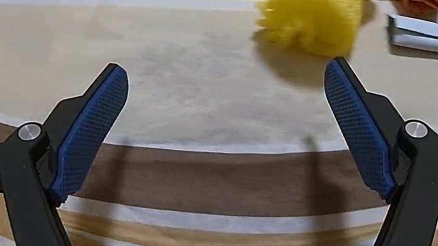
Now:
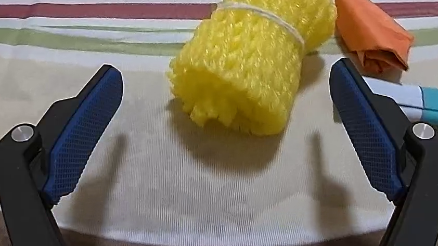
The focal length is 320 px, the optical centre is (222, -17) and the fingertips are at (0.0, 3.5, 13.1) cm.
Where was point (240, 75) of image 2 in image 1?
out of view
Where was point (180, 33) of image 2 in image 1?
out of view
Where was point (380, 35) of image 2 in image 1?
out of view
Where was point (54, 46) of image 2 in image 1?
out of view
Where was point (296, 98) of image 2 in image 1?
[358, 30]
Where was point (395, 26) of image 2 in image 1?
out of view
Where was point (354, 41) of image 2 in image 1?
out of view
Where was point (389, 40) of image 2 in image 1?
out of view
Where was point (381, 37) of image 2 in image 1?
out of view
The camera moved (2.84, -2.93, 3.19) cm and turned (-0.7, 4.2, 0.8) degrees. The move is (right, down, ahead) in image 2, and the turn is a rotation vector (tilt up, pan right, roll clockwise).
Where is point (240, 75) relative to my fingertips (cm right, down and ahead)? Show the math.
Same point in image 1: out of view, so can't triangulate
Estimated depth ≈ 10.3 cm
Right of the camera = (x - centre x) · depth / focal length = (240 - 222) · 10.3 / 320 = 0.6 cm
Down from the camera = (y - centre y) · depth / focal length = (75 - (-17)) · 10.3 / 320 = 3.0 cm
Offset = (right, down, depth) - fingertips = (0.6, 3.0, 10.3) - (0.0, 3.5, 13.1) = (0.6, -0.5, -2.8) cm
Would closing now pinch that exact spot? maybe
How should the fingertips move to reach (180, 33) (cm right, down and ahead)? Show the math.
Same point in image 1: out of view, so can't triangulate
Estimated depth ≈ 16.5 cm
Right of the camera = (x - centre x) · depth / focal length = (180 - 222) · 16.5 / 320 = -2.2 cm
Down from the camera = (y - centre y) · depth / focal length = (33 - (-17)) · 16.5 / 320 = 2.6 cm
Offset = (right, down, depth) - fingertips = (-2.2, 2.6, 16.5) - (0.0, 3.5, 13.1) = (-2.2, -0.9, 3.4) cm
Would closing now pinch that exact spot? no
